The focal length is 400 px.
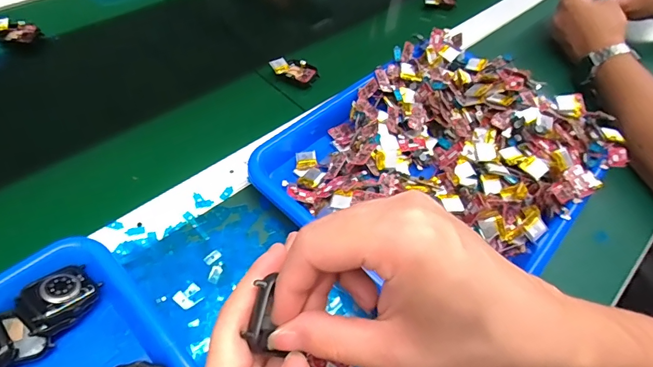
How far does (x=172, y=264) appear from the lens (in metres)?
0.329

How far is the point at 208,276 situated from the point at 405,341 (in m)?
0.206

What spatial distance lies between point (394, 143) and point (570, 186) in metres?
0.165

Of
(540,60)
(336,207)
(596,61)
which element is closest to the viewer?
(336,207)

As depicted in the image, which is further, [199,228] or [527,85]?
[527,85]

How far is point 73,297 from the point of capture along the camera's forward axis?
0.907 feet

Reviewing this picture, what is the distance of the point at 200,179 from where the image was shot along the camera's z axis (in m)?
0.384

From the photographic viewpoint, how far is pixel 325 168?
1.287ft

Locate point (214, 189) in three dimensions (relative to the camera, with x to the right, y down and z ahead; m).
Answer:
(-0.108, 0.006, 0.378)

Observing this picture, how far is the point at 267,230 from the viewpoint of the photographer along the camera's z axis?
1.185ft

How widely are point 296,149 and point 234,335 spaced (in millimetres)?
259

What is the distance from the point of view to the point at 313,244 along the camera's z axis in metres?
0.169

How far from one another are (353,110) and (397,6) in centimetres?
93.5

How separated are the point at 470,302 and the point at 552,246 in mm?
254

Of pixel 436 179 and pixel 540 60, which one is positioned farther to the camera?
pixel 540 60

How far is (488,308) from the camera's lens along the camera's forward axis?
6.31 inches

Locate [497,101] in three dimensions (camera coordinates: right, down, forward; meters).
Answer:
(0.171, -0.083, 0.419)

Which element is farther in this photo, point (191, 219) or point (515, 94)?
point (515, 94)

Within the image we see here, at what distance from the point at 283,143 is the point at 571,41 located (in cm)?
42.9

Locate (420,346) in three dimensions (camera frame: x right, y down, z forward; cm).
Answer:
(3.7, 6.5, 16.5)

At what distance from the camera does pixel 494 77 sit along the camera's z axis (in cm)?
45.0

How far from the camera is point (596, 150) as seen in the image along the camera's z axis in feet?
1.385

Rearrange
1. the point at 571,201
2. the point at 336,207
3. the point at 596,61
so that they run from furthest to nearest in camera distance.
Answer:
the point at 596,61 > the point at 571,201 > the point at 336,207
